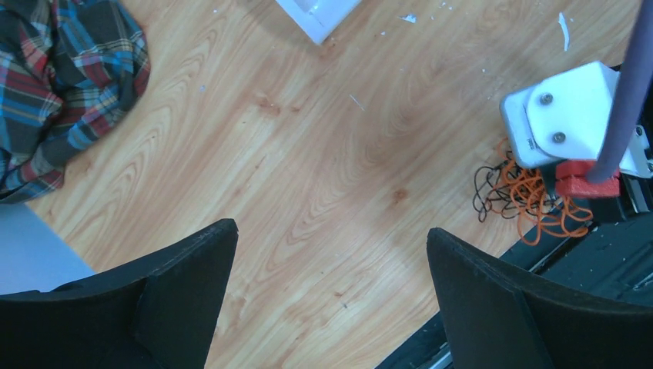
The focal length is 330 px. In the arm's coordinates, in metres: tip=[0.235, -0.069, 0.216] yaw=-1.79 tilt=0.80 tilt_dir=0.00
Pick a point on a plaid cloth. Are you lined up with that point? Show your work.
Plaid cloth: pixel (73, 49)
Going straight down, the gripper lands at: (376, 187)
Offset right in the picture ≈ -0.334 m
Offset up in the picture ≈ 0.145 m
Picture right, in the arm's axes = (cos(yaw), sin(yaw)) = (cos(-1.79), sin(-1.79)) = (-0.217, -0.976)
Picture up, in the arm's axes = (-sin(yaw), cos(yaw)) = (0.976, -0.217)
Move = offset right × picture right + offset up × picture up = -0.334 × (-0.217, -0.976) + 0.145 × (0.976, -0.217) = (0.214, 0.295) m
Target = tip + move = (0.235, -0.069) + (0.214, 0.295) = (0.449, 0.226) m
Distance to move = √(0.214² + 0.295²) = 0.364 m
Lined up (within 0.02 m)? 0.364 ≥ 0.02, so no
